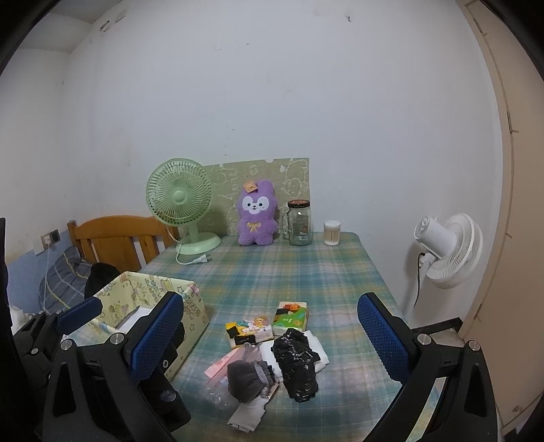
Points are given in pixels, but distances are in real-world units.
**How far is it from the point at (350, 69) over to the point at (415, 136)?**
approximately 0.355 meters

**Judging from the image, how far is the point at (404, 294) from the point at (125, 151)?**
approximately 1.485 meters

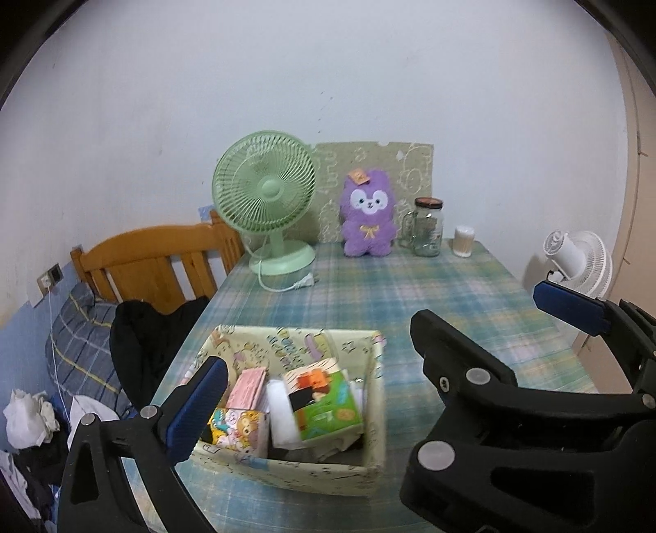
**How far is it from the point at (190, 313) over to the point at (377, 281)?**
approximately 0.665 meters

**Judging from the image, how far is the point at (295, 294) from the point at (445, 208)?**
approximately 0.492 meters

